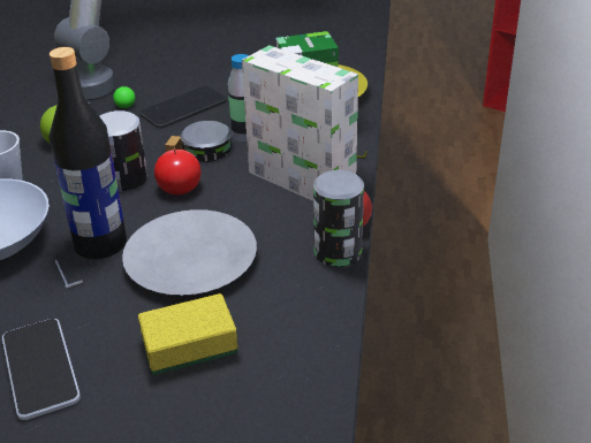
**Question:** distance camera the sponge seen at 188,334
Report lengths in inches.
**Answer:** Depth: 37.6 inches.

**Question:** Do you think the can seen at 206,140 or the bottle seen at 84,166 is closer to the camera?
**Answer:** Should be the bottle.

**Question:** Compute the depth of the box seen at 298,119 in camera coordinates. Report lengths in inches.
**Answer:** Somewhere near 45.7 inches.

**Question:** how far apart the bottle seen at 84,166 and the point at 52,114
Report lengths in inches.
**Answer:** 13.4 inches or so.

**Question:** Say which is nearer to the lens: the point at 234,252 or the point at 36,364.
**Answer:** Going with the point at 36,364.

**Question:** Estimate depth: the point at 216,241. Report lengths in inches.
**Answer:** Approximately 45.4 inches.

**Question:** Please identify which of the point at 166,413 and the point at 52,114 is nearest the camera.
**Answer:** I'd say the point at 166,413.

